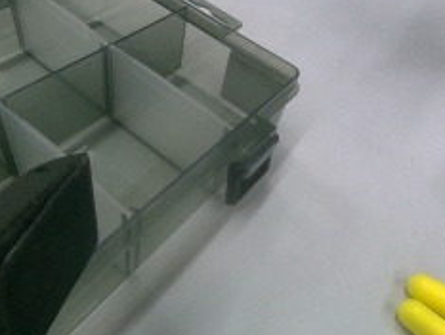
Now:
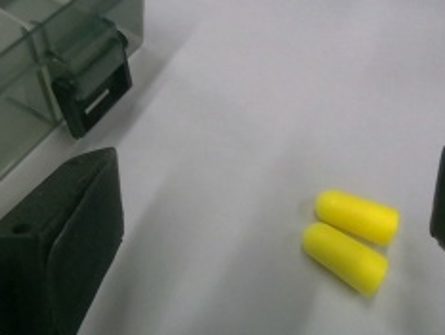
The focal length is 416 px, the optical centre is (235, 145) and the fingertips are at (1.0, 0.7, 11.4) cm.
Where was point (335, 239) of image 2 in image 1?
[426, 315]
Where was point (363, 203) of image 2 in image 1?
out of view
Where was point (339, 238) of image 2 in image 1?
[428, 314]
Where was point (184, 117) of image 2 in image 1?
[304, 198]
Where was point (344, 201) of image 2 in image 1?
[433, 285]
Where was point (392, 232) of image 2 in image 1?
out of view
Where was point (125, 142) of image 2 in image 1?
[260, 212]
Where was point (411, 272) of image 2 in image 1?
out of view
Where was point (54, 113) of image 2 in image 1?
[219, 186]
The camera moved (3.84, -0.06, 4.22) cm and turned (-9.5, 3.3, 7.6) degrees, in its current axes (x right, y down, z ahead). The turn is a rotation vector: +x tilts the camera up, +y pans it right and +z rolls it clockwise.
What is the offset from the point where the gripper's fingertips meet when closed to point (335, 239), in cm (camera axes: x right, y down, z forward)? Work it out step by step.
Match in image 1: (426, 315)
Lens distortion: small
Without the rotation = (426, 315) rotated by (9.5, -3.3, -7.6) degrees = (405, 213)
Shift in x = 405 − 335 = 70 px
Pixels from centre = 405 − 235 = 170 px
Depth = (focal length × move right − pixels from centre × move ahead) / shift = (416 × 3.84 − 170 × 4.22) / 70 = (1597.44 − 717.4) / 70 = 880.04 / 70 = 12.6 cm
Right of the camera = (x − centre x) × depth / focal length = (335 − 235) × 12.6 / 416 = 3.0 cm
Down from the camera = (y − centre y) × depth / focal length = (239 − 145) × 12.6 / 416 = 2.8 cm
Offset = (right, down, depth) − fingertips = (3.0, 2.8, 12.6) − (1.0, 0.7, 11.4) = (2.0, 2.1, 1.2) cm
Is that point where the fingertips would close? no
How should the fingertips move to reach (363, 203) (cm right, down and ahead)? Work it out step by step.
Match in image 1: out of view, so can't triangulate
Depth by eye ≈ 13.0 cm
Right of the camera = (x − centre x) × depth / focal length = (363 − 235) × 13.0 / 416 = 4.0 cm
Down from the camera = (y − centre y) × depth / focal length = (203 − 145) × 13.0 / 416 = 1.8 cm
Offset = (right, down, depth) − fingertips = (4.0, 1.8, 13.0) − (1.0, 0.7, 11.4) = (3.0, 1.1, 1.6) cm
Is that point where the fingertips would close? maybe
